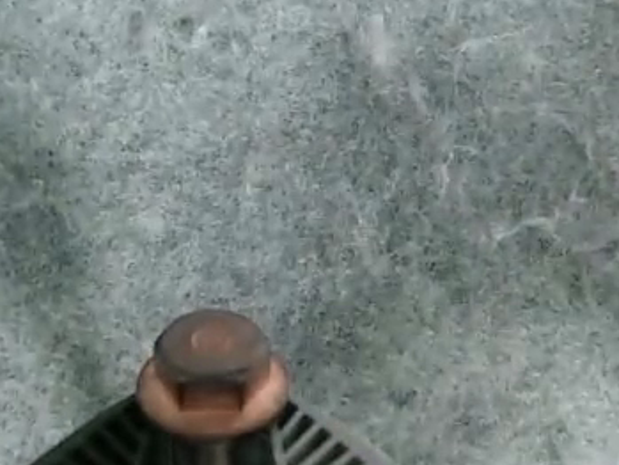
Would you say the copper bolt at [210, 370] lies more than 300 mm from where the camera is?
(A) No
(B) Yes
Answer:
(A)
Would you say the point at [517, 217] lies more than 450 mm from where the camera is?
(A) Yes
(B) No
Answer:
(B)
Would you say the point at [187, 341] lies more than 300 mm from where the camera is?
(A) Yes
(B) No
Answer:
(B)
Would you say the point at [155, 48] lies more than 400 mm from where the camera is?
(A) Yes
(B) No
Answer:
(B)
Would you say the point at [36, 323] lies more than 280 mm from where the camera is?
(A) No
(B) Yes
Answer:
(A)
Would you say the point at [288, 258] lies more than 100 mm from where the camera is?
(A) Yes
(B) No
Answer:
(A)
